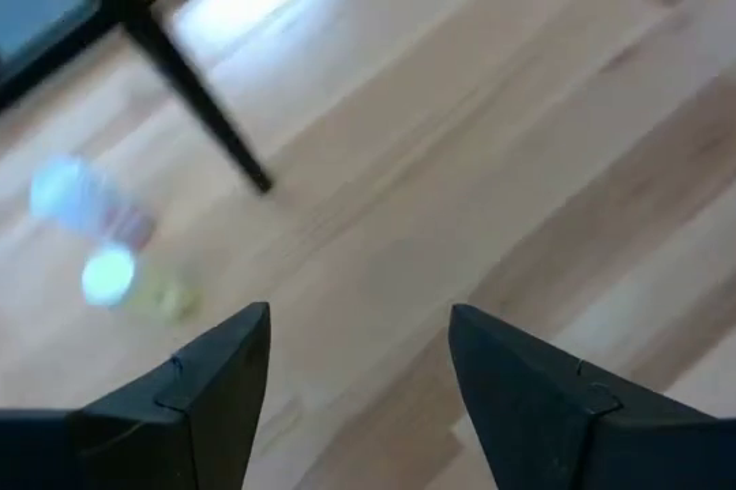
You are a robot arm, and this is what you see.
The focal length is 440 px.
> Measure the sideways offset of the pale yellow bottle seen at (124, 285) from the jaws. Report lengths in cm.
left: 10.0 centimetres
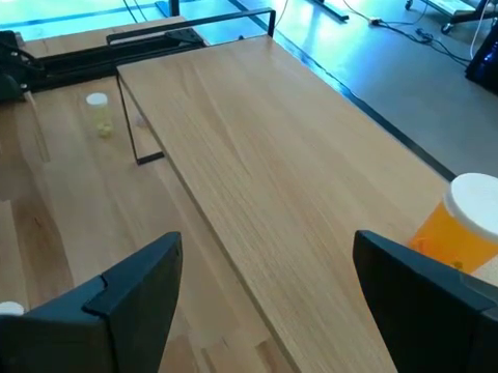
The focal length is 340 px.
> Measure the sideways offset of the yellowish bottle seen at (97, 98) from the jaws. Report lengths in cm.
left: 20.6 centimetres
